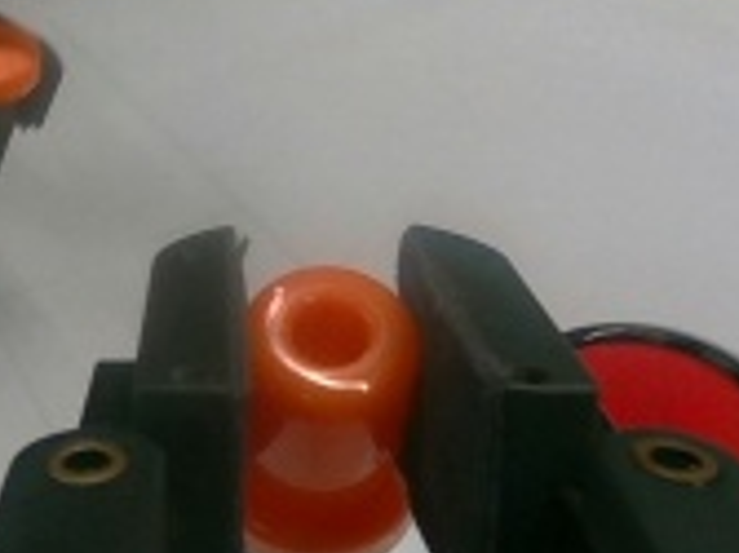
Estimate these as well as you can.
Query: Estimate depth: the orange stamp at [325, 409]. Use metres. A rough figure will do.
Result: about 0.08 metres
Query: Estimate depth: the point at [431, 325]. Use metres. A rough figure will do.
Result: about 0.08 metres
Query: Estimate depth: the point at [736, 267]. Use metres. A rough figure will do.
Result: about 0.30 metres
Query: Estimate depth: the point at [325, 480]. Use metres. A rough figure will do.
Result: about 0.09 metres
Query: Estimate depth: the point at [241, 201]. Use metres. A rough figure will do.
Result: about 0.33 metres
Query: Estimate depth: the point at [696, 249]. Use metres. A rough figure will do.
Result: about 0.31 metres
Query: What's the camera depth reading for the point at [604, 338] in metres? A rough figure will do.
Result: about 0.26 metres
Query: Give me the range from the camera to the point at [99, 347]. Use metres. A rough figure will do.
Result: about 0.28 metres
